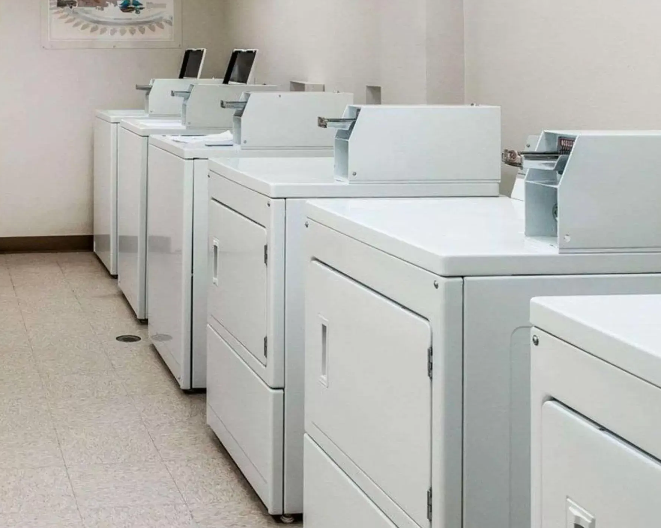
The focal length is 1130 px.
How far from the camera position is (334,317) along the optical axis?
225 centimetres

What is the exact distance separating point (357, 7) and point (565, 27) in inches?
67.2

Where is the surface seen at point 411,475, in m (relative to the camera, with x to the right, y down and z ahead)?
(0.13, 0.35, 1.89)

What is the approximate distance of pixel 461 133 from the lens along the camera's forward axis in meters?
3.03

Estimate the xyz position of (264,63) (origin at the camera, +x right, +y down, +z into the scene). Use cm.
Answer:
(-37, -113, 631)

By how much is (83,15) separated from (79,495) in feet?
15.5

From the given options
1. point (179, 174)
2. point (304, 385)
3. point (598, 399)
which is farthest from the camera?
point (179, 174)

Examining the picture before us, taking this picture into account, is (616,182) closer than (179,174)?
Yes

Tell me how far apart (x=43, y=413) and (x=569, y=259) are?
2524mm

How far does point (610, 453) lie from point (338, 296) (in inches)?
40.7

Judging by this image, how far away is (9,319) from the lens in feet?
17.5

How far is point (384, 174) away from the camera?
297 centimetres

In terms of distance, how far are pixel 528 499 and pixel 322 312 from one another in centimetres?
67

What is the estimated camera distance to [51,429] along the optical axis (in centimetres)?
372

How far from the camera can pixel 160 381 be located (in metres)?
4.31

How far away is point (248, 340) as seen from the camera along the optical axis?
3.07 metres

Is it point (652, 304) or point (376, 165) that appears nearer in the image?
point (652, 304)

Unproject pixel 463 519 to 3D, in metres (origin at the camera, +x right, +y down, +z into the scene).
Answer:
(0.21, 0.40, 1.80)

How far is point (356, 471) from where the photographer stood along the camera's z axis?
2.16 metres

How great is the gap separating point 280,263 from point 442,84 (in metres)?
1.52

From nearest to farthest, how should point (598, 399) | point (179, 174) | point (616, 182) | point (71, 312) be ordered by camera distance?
point (598, 399) → point (616, 182) → point (179, 174) → point (71, 312)

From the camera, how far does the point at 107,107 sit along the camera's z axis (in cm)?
728

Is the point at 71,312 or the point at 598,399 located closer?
the point at 598,399
